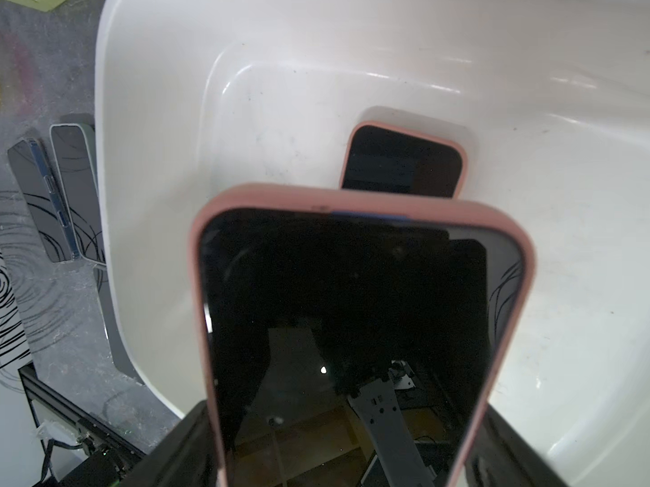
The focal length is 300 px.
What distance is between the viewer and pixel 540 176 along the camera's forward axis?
156 millimetres

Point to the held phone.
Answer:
(351, 346)

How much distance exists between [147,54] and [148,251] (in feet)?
0.43

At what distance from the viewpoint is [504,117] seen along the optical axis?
0.512 feet

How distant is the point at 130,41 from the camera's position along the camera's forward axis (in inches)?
6.94

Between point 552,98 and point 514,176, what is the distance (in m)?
0.04

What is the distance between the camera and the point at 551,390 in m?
0.18

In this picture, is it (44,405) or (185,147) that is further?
(44,405)

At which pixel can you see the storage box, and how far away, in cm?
(618, 207), 14.4 cm

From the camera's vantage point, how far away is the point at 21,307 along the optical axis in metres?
0.56

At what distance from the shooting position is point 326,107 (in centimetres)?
20.3

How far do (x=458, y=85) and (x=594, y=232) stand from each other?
10.2cm

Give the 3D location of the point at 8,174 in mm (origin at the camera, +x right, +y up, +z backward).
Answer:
(-455, 94, -459)

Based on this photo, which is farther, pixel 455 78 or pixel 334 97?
pixel 334 97

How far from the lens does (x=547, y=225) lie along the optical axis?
160mm

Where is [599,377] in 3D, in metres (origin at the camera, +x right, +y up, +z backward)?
(0.160, -0.073, -0.166)

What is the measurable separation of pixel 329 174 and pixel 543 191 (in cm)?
13.1

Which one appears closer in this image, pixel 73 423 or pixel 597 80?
pixel 597 80

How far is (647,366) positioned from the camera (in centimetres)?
15.1
